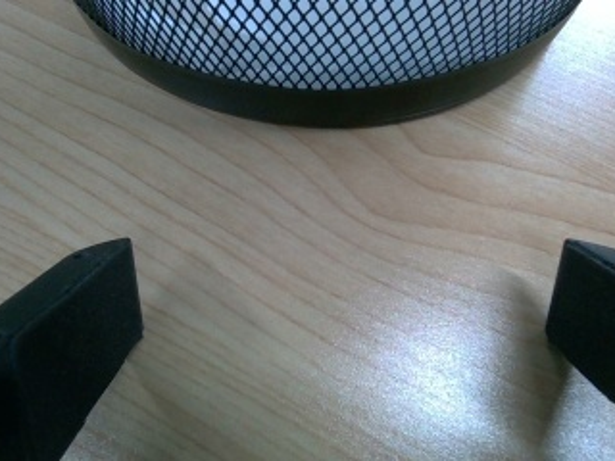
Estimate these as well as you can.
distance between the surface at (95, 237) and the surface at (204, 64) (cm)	6
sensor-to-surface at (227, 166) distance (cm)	13
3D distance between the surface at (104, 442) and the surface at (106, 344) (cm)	4
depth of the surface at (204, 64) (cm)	13
